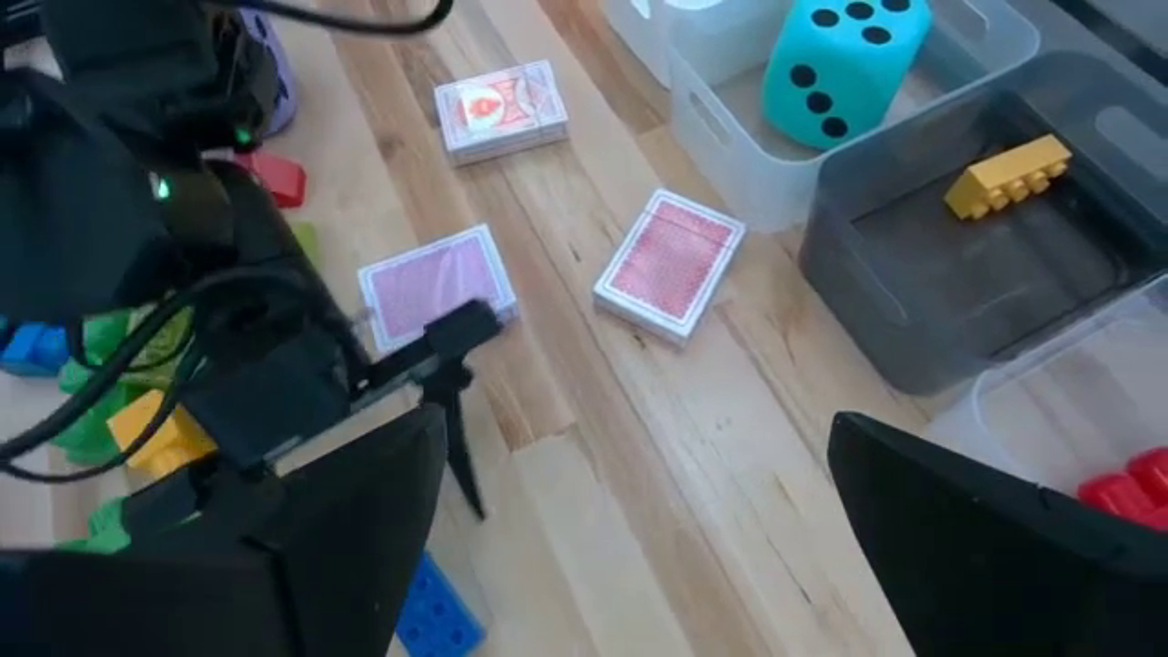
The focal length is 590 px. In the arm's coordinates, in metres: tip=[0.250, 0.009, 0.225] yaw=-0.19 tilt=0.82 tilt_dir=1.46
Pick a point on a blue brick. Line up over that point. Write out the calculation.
Blue brick: pixel (424, 628)
Going straight down, the gripper lands at: (636, 558)
Gap right in the image ≈ -0.111 m
Gap up in the image ≈ -0.036 m
Image right, in the arm's axes = (cos(yaw), sin(yaw)) = (cos(-0.19), sin(-0.19)) = (0.982, -0.189)
Image up, in the arm's axes = (-sin(yaw), cos(yaw)) = (0.189, 0.982)
Move = gap right × image right + gap up × image up = -0.111 × (0.982, -0.189) + (-0.036) × (0.189, 0.982) = (-0.116, -0.014) m
Target = tip + move = (0.250, 0.009) + (-0.116, -0.014) = (0.134, -0.005) m
Length of the move = √((-0.116)² + (-0.014)²) = 0.117 m
Lined up before moving (within 0.02 m)? 0.117 ≥ 0.02, so no
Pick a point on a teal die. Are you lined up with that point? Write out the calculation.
Teal die: pixel (849, 39)
Going straight down, the gripper lands at: (636, 558)
Gap right in the image ≈ 0.137 m
Gap up in the image ≈ 0.283 m
Image right, in the arm's axes = (cos(yaw), sin(yaw)) = (cos(-0.19), sin(-0.19)) = (0.982, -0.189)
Image up, in the arm's axes = (-sin(yaw), cos(yaw)) = (0.189, 0.982)
Move = gap right × image right + gap up × image up = 0.137 × (0.982, -0.189) + 0.283 × (0.189, 0.982) = (0.188, 0.252) m
Target = tip + move = (0.250, 0.009) + (0.188, 0.252) = (0.438, 0.261) m
Length of the move = √(0.188² + 0.252²) = 0.314 m
Lined up (within 0.02 m)? 0.314 ≥ 0.02, so no
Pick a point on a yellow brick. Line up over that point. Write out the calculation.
Yellow brick: pixel (179, 444)
Going straight down, the gripper lands at: (636, 558)
Gap right in the image ≈ -0.259 m
Gap up in the image ≈ 0.057 m
Image right, in the arm's axes = (cos(yaw), sin(yaw)) = (cos(-0.19), sin(-0.19)) = (0.982, -0.189)
Image up, in the arm's axes = (-sin(yaw), cos(yaw)) = (0.189, 0.982)
Move = gap right × image right + gap up × image up = -0.259 × (0.982, -0.189) + 0.057 × (0.189, 0.982) = (-0.244, 0.105) m
Target = tip + move = (0.250, 0.009) + (-0.244, 0.105) = (0.006, 0.114) m
Length of the move = √((-0.244)² + 0.105²) = 0.266 m
Lined up before moving (within 0.02 m)? 0.266 ≥ 0.02, so no
